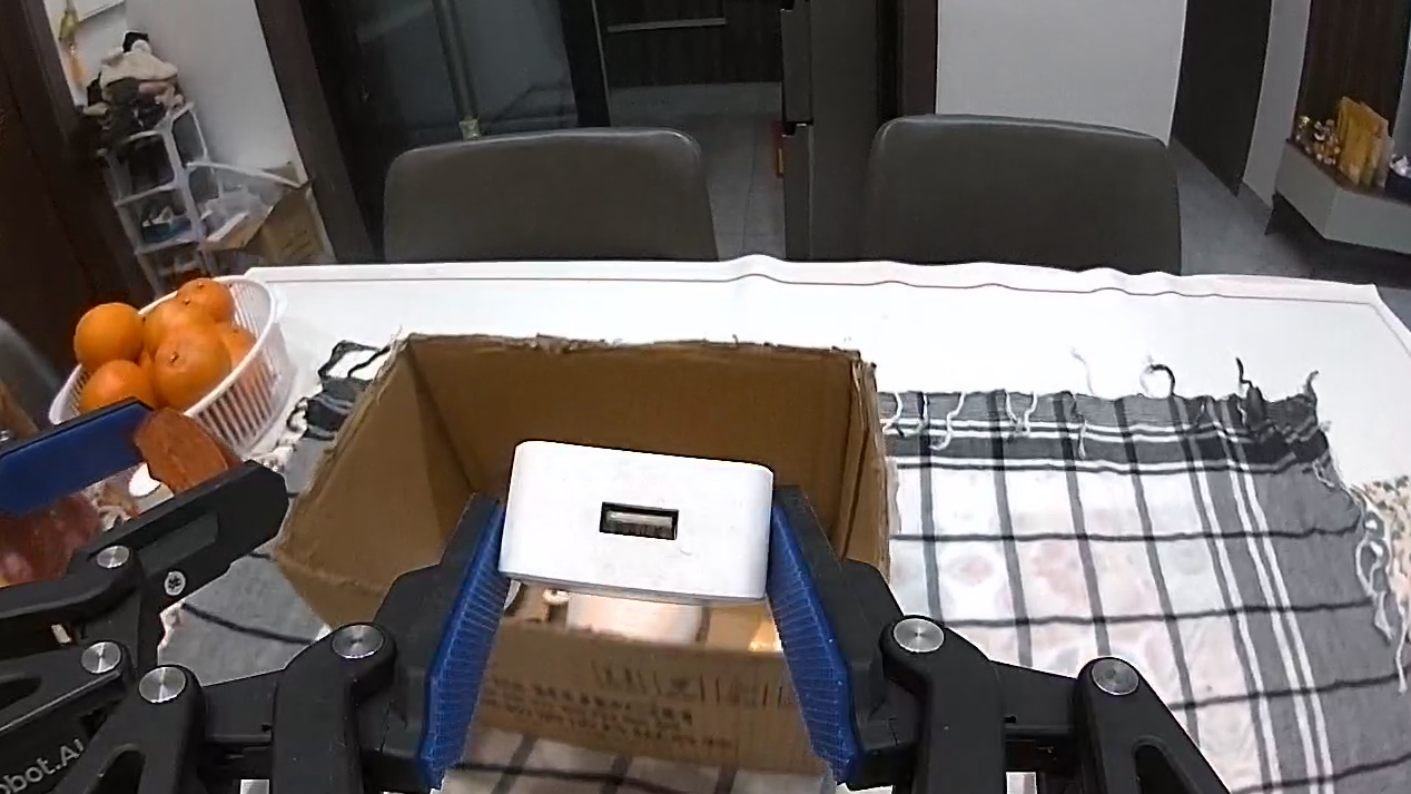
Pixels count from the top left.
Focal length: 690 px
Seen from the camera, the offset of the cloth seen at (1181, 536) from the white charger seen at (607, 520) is 361 millimeters to the right, 104 millimeters down and 220 millimeters forward.
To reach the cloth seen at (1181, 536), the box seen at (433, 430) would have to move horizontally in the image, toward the right.
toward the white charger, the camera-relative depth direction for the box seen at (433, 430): closer
